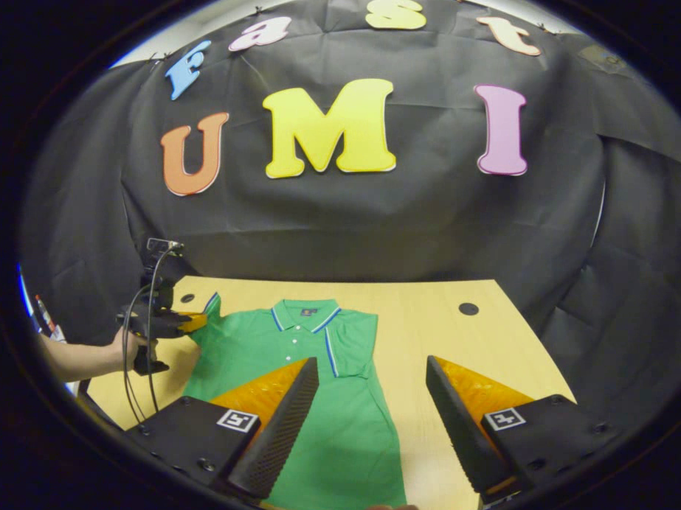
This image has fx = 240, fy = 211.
> So how far away from us is pixel x=403, y=304 in this picture? Use centimeters. Reply in plain English.
58.7 cm or so.
> Work out how far pixel x=474, y=301 is from the camera's viewpoint. Use centimeters. Reply in plain English.
56.0 cm.
> what is distance of pixel x=279, y=258 to the camera
Use centimeters. Reply in plain English.
Depth: 70.9 cm.
